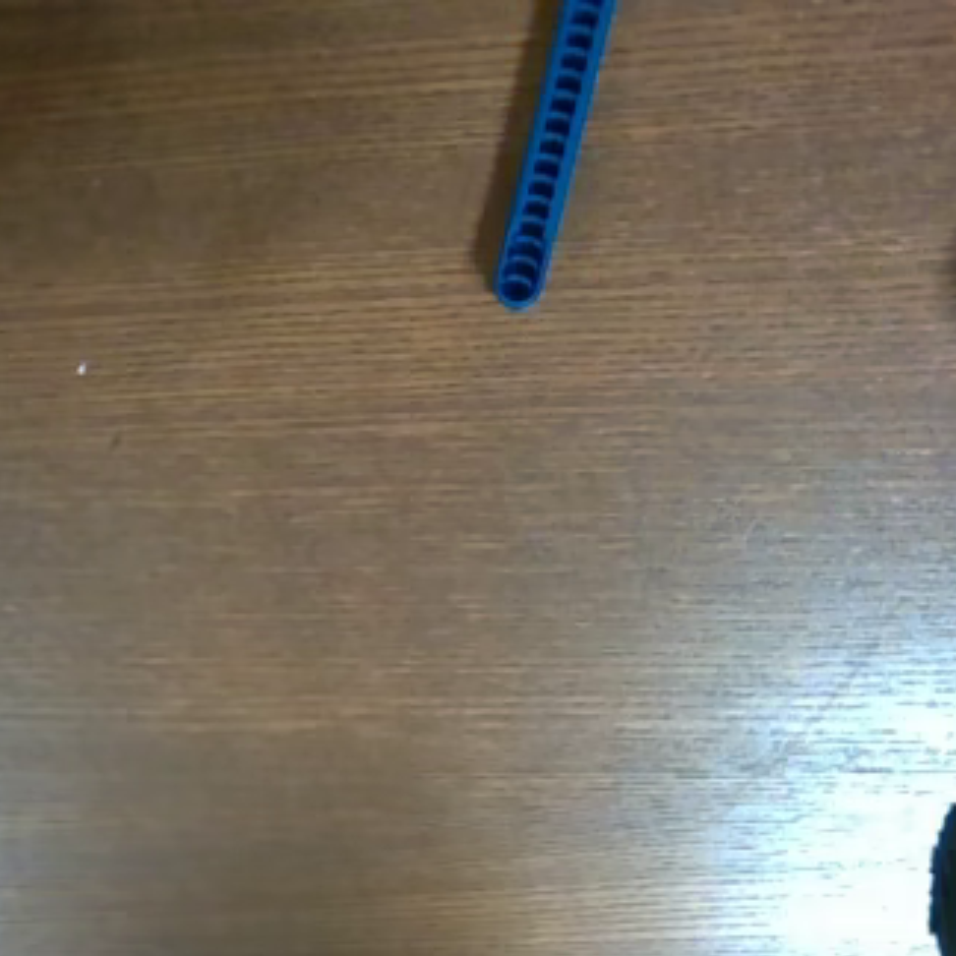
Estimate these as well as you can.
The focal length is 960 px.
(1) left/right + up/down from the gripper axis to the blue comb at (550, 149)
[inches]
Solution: right 1.3 inches, up 2.4 inches
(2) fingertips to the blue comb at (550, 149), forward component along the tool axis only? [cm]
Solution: 15.6 centimeters
